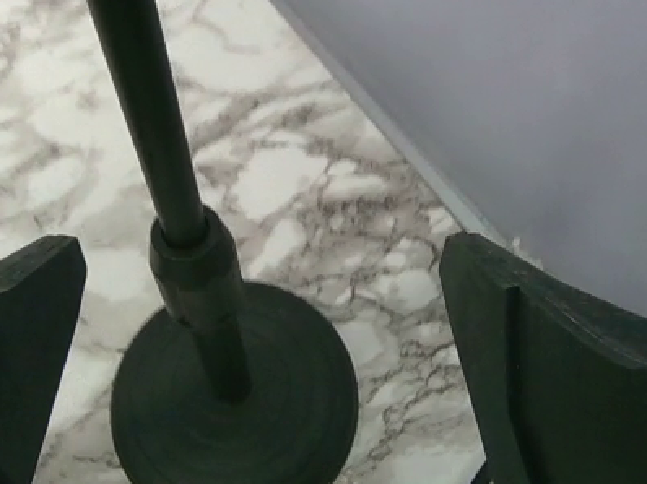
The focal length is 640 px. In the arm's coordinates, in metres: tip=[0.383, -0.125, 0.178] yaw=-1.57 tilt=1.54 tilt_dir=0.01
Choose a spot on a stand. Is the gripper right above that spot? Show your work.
Stand: at (234, 408)
Spot straight below the gripper: (285, 435)
Error right in the picture ≈ -0.022 m
Error up in the picture ≈ 0.011 m
Picture right, in the arm's axes = (cos(yaw), sin(yaw)) = (cos(-1.57), sin(-1.57)) = (0.001, -1.000)
Picture up, in the arm's axes = (-sin(yaw), cos(yaw)) = (1.000, 0.001)
Move = error right × picture right + error up × picture up = -0.022 × (0.001, -1.000) + 0.011 × (1.000, 0.001) = (0.011, 0.022) m
Target = tip + move = (0.383, -0.125) + (0.011, 0.022) = (0.394, -0.103) m
Distance to move = √(0.011² + 0.022²) = 0.025 m
Lined up (within 0.02 m)? 0.025 ≥ 0.02, so no
